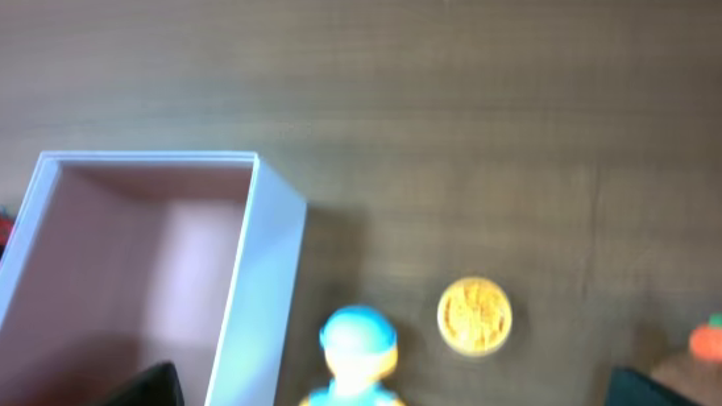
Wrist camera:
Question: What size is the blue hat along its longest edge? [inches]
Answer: 2.0 in

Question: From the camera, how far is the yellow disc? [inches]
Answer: 11.9 in

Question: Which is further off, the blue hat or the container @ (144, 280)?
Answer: the container

